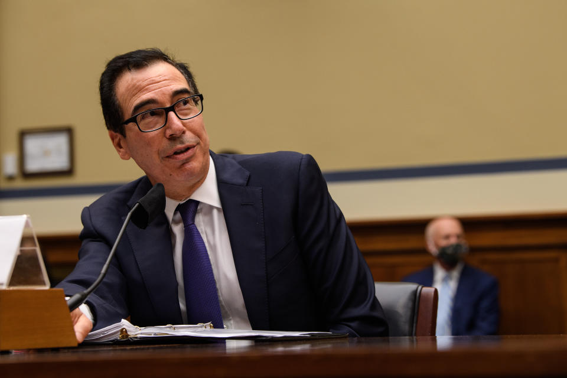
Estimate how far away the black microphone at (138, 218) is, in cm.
237.1
